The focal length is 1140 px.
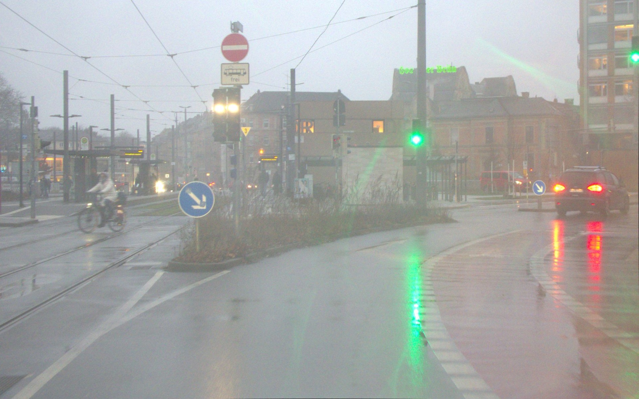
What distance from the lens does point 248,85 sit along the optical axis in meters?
23.1

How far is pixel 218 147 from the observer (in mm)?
23217

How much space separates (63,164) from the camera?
18587 mm

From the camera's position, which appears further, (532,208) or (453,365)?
(532,208)

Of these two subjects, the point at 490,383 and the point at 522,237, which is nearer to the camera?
the point at 490,383

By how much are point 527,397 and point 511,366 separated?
143 cm

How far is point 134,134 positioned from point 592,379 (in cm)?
1113

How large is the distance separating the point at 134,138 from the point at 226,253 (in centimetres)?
241

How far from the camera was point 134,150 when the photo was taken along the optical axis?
61.3 feet

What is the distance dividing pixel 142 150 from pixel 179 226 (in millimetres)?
1385

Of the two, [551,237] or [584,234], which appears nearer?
[584,234]

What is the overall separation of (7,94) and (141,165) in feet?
7.89

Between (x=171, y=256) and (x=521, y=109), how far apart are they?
29.1 meters

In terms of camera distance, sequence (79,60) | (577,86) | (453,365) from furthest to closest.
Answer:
(577,86), (79,60), (453,365)

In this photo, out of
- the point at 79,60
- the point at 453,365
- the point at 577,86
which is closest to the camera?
the point at 453,365

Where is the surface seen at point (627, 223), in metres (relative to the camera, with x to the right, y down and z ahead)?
(12.21, 1.10, 44.83)

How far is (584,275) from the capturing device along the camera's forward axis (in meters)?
45.1

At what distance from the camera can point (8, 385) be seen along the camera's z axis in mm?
8713

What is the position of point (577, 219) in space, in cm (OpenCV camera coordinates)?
(1032, 97, 4522)

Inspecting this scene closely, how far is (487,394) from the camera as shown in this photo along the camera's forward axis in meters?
8.51

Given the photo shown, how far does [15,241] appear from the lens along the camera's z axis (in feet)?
61.2

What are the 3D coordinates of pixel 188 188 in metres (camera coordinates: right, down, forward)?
(-2.14, -0.11, 18.89)

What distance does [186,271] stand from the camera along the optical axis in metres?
18.8
